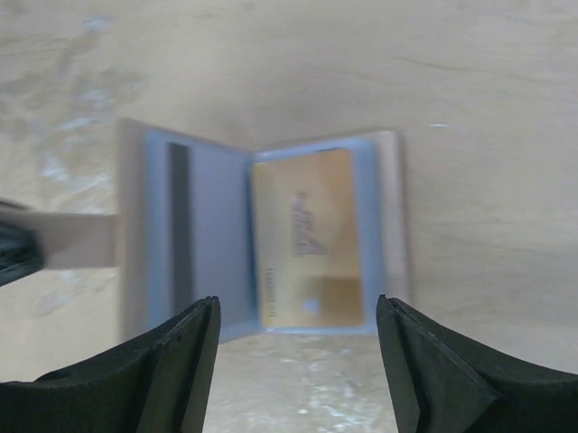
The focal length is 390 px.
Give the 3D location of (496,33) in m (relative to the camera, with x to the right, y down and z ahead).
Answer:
(0.106, -0.093, 0.196)

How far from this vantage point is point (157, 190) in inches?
6.64

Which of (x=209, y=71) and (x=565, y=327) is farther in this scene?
(x=209, y=71)

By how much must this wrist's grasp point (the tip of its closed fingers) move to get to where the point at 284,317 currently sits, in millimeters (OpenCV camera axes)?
(-6, 24, 54)

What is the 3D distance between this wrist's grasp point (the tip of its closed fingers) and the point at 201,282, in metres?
0.06

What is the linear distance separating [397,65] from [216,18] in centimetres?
11.6

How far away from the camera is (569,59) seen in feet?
0.61

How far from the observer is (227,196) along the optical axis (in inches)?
8.01

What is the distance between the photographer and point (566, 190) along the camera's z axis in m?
0.18

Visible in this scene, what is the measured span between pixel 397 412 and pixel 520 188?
0.12 m

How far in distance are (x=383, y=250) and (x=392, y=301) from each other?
0.214 ft

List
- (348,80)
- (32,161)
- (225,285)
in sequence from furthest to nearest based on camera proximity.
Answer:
(32,161)
(348,80)
(225,285)

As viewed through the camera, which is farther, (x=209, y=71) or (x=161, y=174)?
(x=209, y=71)

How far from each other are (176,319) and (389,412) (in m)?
0.14

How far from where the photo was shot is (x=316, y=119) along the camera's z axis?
220 millimetres

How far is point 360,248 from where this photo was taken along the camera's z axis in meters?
0.20

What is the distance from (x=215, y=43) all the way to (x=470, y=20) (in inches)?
5.72

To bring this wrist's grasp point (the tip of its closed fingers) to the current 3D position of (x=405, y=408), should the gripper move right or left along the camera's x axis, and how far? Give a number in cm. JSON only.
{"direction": "right", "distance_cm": 3.2}

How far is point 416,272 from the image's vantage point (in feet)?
0.65

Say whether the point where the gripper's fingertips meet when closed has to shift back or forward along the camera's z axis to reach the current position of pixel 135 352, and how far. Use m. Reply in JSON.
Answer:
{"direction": "back", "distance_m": 0.058}

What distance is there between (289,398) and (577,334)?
147 mm

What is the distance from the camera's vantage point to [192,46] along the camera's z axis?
0.25m

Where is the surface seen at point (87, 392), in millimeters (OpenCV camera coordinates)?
(-32, 28, 62)

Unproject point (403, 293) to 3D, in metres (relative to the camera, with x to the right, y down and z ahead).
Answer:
(0.059, 0.040, 0.199)

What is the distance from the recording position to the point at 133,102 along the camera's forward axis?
0.26 m

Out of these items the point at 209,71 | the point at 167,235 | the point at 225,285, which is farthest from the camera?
the point at 209,71
